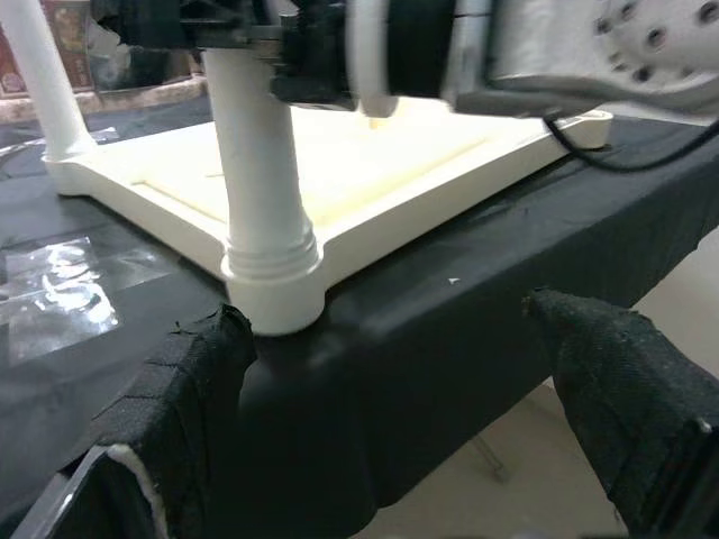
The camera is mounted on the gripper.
Where along the depth axis is the spot at pixel 644,389, counting from the camera? (Unit: meters)
=> 0.069 m
From where the camera is, is the spot at pixel 157,493 the more distant one compared to the spot at pixel 102,372? Yes or no?
=> no
For this image, determine the depth of the spot at pixel 578,28. (Unit: meters)
=> 0.123 m
Give the depth of the spot at pixel 688,64 relative to the camera. (Unit: meters)
=> 0.114 m
